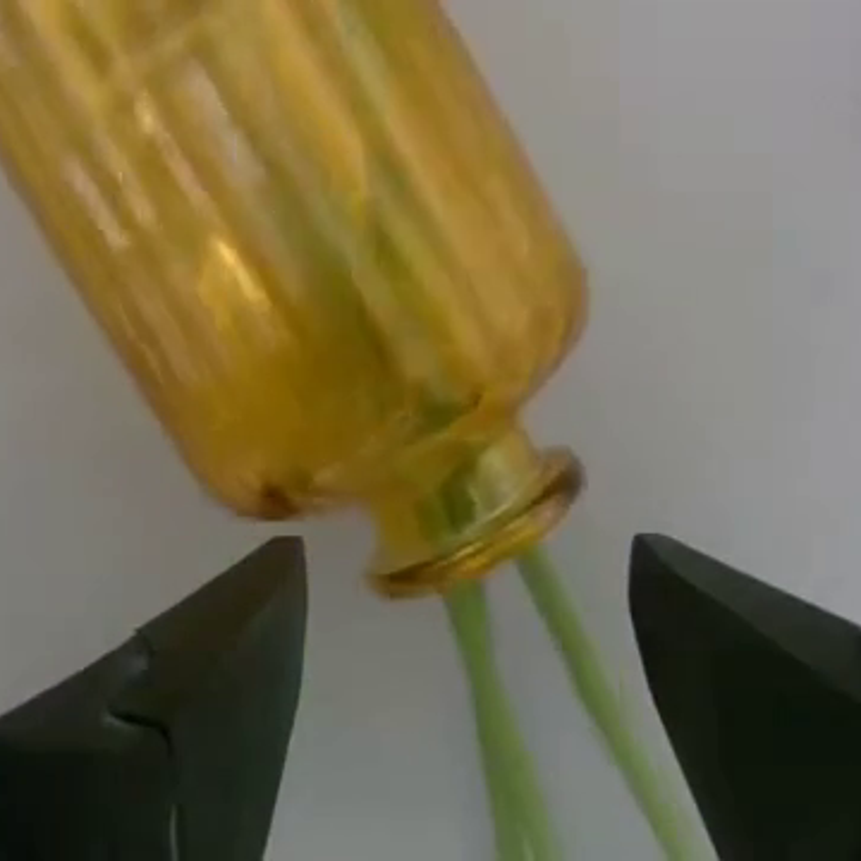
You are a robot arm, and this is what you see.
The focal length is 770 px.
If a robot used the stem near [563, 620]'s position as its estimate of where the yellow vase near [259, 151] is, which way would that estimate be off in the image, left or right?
Right
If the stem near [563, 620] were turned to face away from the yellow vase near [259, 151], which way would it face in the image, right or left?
Right
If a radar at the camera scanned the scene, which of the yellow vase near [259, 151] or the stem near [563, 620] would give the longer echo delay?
The stem
